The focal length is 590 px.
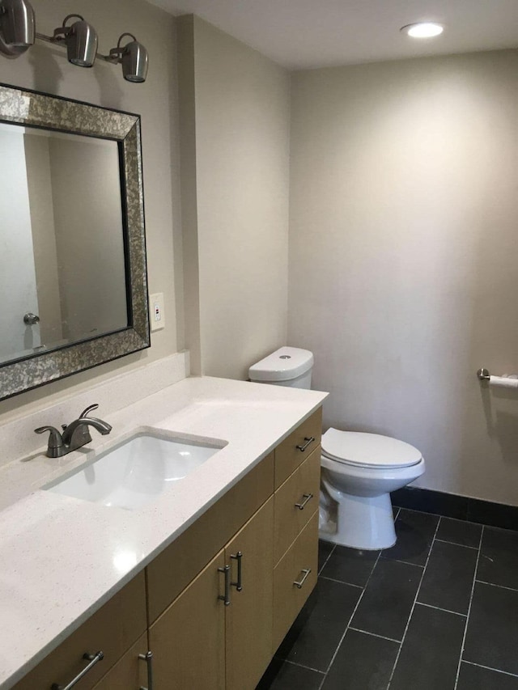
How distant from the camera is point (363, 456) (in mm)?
2588

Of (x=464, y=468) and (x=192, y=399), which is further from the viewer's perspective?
(x=464, y=468)

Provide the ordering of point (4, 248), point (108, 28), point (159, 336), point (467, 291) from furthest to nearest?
point (467, 291) → point (159, 336) → point (108, 28) → point (4, 248)

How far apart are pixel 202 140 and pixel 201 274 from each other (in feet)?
1.60

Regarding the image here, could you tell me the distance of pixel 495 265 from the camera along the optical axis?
261 centimetres

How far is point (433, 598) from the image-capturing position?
7.67 feet

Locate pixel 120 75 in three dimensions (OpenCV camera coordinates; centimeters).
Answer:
(-43, -83, 180)

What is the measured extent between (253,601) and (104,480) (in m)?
0.55

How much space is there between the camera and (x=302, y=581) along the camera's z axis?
2.08 meters

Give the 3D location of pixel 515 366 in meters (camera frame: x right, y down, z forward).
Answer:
(1.16, 0.10, 2.66)

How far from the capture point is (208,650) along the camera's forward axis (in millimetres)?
1448

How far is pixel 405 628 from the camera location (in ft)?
7.12

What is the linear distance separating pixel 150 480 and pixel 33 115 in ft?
3.42

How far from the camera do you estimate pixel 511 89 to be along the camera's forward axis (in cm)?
245

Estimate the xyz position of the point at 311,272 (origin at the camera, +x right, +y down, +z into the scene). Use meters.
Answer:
(0.26, -0.37, 2.97)

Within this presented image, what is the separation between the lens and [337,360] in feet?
9.86

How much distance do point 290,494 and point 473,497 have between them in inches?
53.7

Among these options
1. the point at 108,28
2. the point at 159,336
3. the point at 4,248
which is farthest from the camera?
the point at 159,336

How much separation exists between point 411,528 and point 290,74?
2260 mm

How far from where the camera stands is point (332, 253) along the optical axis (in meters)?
2.90

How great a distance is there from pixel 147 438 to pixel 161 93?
117 cm

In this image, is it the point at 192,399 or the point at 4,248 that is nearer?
the point at 4,248

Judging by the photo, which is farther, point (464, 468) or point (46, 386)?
point (464, 468)
